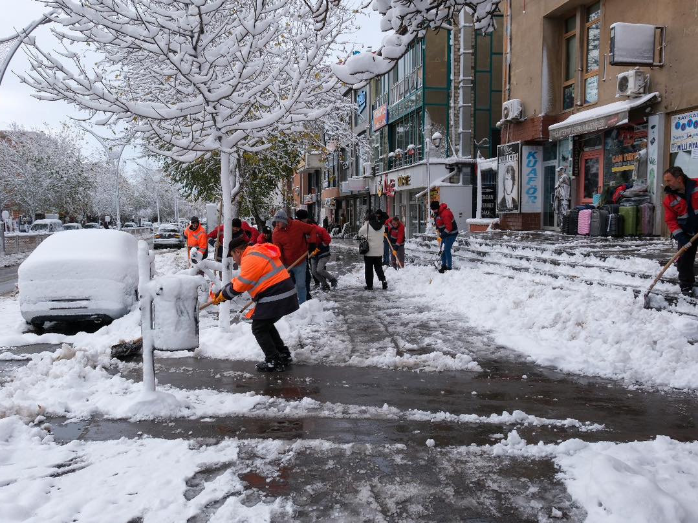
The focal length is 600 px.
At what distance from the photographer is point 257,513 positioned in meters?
3.10

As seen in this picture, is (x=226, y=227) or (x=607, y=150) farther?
(x=607, y=150)

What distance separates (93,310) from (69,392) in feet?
12.0

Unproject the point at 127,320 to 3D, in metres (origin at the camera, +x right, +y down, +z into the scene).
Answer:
(-3.06, 0.82, 8.15)

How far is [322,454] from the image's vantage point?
3.89 metres

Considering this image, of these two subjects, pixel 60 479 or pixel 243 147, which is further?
pixel 243 147

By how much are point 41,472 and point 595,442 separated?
3.56 metres

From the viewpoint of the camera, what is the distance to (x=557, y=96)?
16562 mm

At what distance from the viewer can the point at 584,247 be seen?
35.3 feet

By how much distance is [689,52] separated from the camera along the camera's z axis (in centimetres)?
1174

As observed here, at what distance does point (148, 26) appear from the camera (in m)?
6.79

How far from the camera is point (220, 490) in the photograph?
10.9 ft

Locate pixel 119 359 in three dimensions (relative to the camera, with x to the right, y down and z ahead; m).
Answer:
(-2.51, 1.08, 6.46)

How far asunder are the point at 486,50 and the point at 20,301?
23588 mm

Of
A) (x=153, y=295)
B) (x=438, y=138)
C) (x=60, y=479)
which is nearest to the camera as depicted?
(x=60, y=479)

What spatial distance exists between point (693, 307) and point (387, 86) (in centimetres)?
2914

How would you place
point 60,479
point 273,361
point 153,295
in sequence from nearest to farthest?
1. point 60,479
2. point 153,295
3. point 273,361

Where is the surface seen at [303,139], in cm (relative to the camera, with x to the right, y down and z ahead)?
(-127, -338, 1659)

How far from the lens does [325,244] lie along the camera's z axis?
10687mm

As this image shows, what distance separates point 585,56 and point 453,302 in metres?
8.95

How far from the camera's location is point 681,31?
469 inches

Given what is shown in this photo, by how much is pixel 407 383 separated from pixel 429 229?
15608 mm

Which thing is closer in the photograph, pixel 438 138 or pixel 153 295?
pixel 153 295
